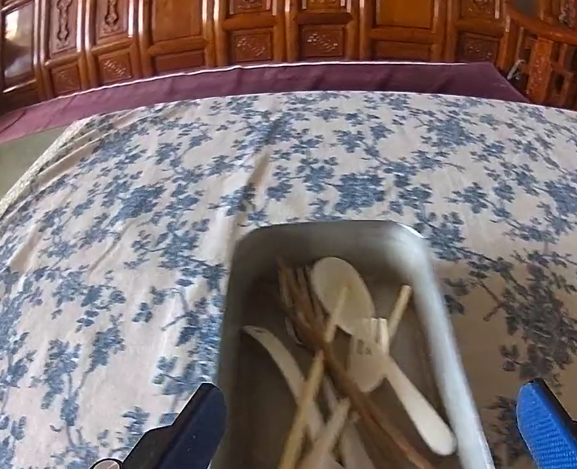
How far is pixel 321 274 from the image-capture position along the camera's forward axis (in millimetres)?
274

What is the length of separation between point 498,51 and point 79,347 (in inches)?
51.38

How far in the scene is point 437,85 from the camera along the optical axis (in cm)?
91.4

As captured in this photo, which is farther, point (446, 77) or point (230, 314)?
point (446, 77)

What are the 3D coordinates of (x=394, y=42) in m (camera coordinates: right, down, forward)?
(0.293, -0.598, 1.101)

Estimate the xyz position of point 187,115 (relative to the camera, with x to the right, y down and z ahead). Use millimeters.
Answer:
(-157, -179, 578)

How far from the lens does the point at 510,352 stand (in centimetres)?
22.9

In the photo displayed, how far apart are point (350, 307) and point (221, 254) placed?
12.4cm

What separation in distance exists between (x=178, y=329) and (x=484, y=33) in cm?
123.4

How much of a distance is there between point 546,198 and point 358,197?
8.02 inches

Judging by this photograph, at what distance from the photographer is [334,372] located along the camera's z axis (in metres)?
0.216

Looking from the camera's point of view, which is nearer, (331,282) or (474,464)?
(474,464)

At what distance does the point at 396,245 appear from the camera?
26.3 cm

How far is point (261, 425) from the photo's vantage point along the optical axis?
0.214 metres

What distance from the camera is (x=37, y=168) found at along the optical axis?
51.5 centimetres

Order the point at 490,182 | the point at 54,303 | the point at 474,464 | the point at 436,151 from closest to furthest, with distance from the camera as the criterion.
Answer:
the point at 474,464
the point at 54,303
the point at 490,182
the point at 436,151

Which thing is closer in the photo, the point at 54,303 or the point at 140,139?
the point at 54,303

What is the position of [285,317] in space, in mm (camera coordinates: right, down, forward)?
(-3, 56, 269)

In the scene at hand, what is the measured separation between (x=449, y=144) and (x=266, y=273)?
305 mm

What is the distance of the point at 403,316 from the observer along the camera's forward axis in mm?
260

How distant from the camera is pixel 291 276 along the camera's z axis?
10.92 inches

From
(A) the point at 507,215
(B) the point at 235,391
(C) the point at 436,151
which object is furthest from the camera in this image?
(C) the point at 436,151

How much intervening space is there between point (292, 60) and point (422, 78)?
418 mm
